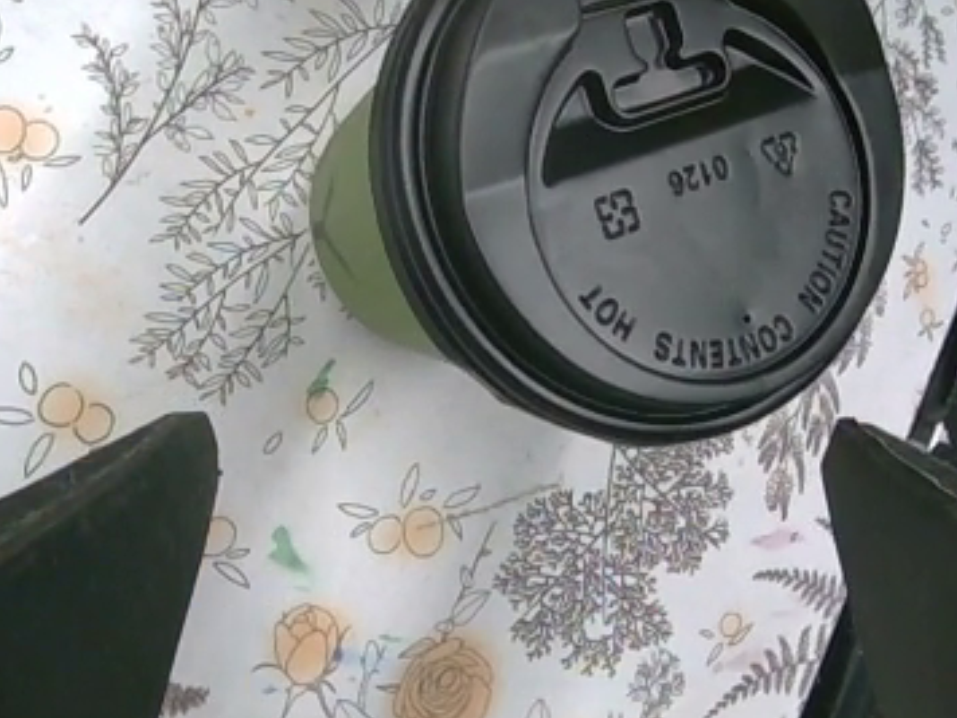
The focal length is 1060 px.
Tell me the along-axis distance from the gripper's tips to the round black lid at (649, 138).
Roughly 4 cm ahead of the tips.

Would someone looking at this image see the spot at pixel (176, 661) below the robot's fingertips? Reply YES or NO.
YES.

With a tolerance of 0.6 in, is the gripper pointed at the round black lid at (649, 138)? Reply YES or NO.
NO

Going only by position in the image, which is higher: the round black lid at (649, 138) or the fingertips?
In the image, the round black lid at (649, 138) appears higher than the fingertips.

